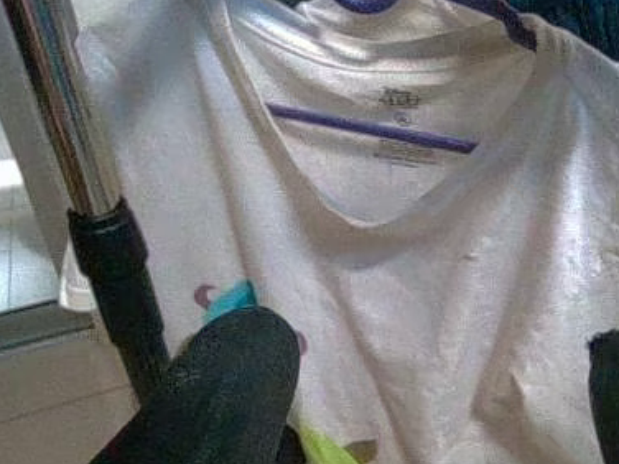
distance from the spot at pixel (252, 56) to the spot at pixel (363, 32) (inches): 2.7
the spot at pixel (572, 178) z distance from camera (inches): 13.7
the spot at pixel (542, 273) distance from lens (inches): 14.4
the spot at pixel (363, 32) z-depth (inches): 15.6
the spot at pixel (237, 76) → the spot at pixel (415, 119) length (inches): 4.1
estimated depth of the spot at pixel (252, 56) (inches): 14.6
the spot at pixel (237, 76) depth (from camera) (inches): 14.1
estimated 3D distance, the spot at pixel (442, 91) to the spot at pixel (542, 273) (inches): 4.7
